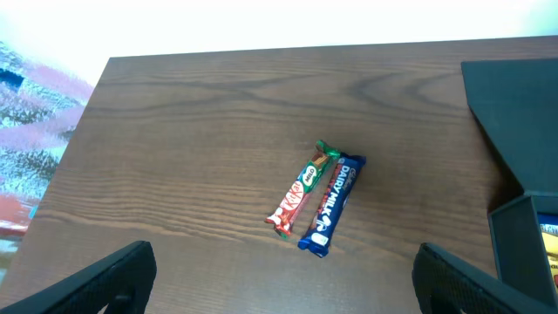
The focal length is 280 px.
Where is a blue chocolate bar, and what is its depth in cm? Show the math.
Location: (315, 241)
Edges: (311, 251), (351, 156)
Span in pixels = √((351 - 311)² + (251 - 156)²) = 103 px
Physical span ≈ 13.7 cm
Distance from the camera = focal length × physical span / span in pixels = 280 × 13.7 / 103 = 37.2 cm
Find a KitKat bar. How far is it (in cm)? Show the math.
Location: (282, 218)
Edges: (276, 229), (330, 147)
Span in pixels = √((330 - 276)² + (229 - 147)²) = 98 px
Physical span ≈ 13.7 cm
Distance from the camera = focal length × physical span / span in pixels = 280 × 13.7 / 98 = 39.1 cm
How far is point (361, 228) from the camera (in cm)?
36.6
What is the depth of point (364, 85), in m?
0.457
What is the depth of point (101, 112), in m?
0.545
